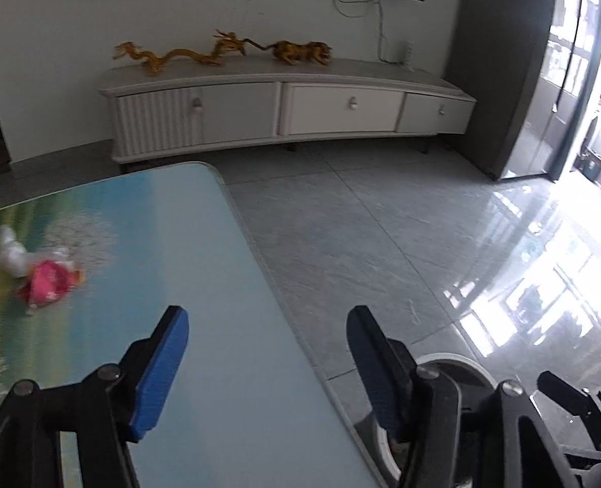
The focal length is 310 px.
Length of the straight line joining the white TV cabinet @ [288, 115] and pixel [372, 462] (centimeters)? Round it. ~115cm
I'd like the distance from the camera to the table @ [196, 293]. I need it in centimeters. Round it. ~26cm
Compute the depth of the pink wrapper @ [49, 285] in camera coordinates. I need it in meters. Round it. ~0.20m
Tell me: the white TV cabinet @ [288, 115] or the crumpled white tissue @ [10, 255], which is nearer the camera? The crumpled white tissue
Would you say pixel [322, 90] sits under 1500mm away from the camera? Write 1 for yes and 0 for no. 1
